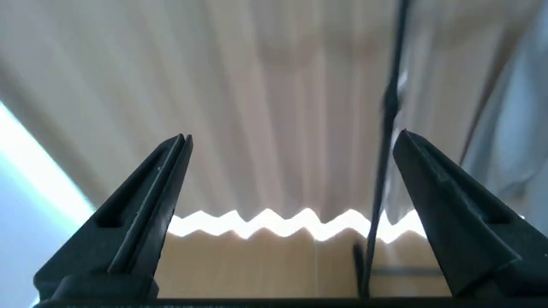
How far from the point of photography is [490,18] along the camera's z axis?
64.7 centimetres

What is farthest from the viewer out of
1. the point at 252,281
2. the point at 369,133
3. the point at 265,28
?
the point at 252,281

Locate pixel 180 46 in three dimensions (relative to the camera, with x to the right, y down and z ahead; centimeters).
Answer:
(-25.0, -29.3, 76.8)

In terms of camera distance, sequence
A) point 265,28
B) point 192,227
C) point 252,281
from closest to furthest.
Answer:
1. point 265,28
2. point 252,281
3. point 192,227

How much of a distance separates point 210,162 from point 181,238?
1.649ft

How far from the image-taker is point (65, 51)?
81.6 cm

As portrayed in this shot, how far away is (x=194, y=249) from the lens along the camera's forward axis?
1.295m

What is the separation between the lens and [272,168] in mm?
1071

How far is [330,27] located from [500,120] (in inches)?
18.88

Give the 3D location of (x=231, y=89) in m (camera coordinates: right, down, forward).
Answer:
(-0.120, -0.194, 0.852)

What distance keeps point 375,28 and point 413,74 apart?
16.8 centimetres

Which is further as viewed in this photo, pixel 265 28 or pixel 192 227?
pixel 192 227

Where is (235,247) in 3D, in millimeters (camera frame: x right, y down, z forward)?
(-160, 431, 1266)

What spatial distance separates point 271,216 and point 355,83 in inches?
29.18

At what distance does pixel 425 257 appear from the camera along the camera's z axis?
1073mm

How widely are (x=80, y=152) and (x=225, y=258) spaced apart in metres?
0.750

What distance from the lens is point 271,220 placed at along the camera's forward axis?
1311 millimetres

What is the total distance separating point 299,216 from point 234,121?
0.582 m

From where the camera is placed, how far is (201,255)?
1267 millimetres

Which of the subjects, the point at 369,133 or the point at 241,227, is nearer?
the point at 369,133

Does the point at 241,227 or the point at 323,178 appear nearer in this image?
the point at 323,178

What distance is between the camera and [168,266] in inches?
49.03

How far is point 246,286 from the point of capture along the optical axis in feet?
3.701
